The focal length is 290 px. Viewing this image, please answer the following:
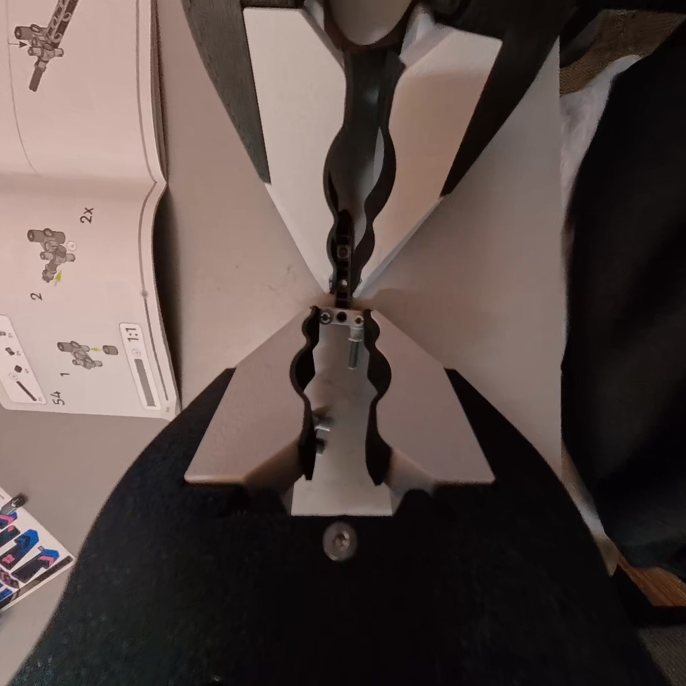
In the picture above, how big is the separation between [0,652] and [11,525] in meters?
0.113

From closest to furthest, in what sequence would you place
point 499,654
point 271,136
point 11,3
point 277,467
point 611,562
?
point 499,654 < point 277,467 < point 271,136 < point 11,3 < point 611,562

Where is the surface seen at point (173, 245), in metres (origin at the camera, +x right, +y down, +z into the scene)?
(-0.090, -0.052, 0.153)

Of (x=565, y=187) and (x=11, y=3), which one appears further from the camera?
(x=565, y=187)

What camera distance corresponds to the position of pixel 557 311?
0.527 feet

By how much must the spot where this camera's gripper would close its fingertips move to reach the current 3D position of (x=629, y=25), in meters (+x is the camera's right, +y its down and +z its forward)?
(0.701, -0.761, 0.551)

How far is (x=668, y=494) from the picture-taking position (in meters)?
0.171

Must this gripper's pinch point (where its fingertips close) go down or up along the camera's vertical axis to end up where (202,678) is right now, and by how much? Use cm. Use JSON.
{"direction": "down", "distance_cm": 5.7}

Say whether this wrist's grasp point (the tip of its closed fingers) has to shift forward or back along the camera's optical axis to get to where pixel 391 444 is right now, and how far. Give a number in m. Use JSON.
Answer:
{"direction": "back", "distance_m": 0.082}

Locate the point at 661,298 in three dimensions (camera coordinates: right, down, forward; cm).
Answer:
(17.6, -2.5, 15.9)

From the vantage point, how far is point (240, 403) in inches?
3.24

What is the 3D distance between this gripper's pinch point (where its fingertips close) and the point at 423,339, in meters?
0.049

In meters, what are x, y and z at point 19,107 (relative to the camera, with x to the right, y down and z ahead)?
(-0.151, -0.110, 0.135)

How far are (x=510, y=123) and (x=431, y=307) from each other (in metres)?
0.096

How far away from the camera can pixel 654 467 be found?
0.572 feet

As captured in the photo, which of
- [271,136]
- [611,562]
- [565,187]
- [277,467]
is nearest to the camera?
[277,467]

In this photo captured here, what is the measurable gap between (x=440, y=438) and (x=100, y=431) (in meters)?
0.202

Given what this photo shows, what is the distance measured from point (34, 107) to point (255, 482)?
0.202 metres

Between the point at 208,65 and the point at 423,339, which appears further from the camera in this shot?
the point at 423,339

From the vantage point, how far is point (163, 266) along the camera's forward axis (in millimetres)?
155

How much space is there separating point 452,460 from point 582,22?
0.706 m

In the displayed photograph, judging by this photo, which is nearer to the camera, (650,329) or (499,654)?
(499,654)

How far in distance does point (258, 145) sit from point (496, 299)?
137mm

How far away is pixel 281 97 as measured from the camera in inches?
3.16

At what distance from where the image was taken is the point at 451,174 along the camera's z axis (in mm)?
98

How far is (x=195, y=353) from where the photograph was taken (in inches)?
6.50

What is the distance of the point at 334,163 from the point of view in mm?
145
